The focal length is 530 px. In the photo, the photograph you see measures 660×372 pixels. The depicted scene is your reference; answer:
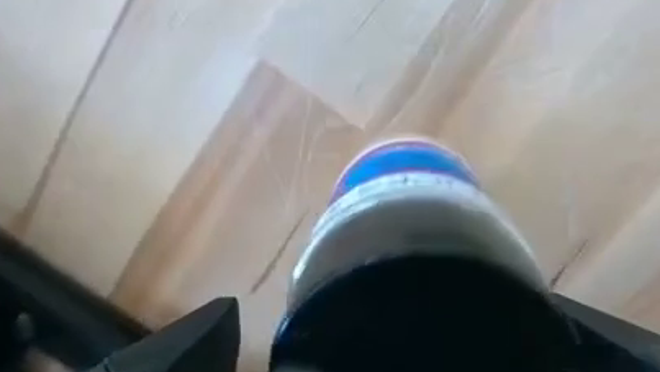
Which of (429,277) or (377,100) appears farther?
(377,100)

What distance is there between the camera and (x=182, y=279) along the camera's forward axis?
0.655 ft

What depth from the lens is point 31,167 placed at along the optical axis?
0.646ft

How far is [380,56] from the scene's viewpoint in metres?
0.172

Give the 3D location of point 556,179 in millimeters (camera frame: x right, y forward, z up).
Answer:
(74, 174, 2)

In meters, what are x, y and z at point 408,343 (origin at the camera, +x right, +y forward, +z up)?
(0.011, 0.074, -0.022)

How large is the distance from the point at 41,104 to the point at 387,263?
6.56 inches

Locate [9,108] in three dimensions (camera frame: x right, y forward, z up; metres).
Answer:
(-0.116, 0.193, 0.028)

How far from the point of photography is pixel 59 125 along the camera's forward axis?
192mm

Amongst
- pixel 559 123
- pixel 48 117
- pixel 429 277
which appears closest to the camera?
pixel 429 277

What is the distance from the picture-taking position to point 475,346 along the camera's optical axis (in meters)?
0.073

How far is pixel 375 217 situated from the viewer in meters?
0.086

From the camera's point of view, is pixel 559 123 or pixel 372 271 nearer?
pixel 372 271

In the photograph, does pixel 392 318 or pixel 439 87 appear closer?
pixel 392 318

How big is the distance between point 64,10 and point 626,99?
185 mm

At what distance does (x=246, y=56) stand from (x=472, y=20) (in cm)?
7.3

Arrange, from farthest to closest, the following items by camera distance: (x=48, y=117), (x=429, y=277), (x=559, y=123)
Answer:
(x=48, y=117), (x=559, y=123), (x=429, y=277)

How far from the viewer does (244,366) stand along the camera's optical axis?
0.205 m

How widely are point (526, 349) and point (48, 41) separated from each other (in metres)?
0.183

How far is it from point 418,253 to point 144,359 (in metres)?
0.041

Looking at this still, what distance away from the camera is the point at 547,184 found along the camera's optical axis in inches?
6.87

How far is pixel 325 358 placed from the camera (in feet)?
0.247

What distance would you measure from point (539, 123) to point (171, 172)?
126 mm
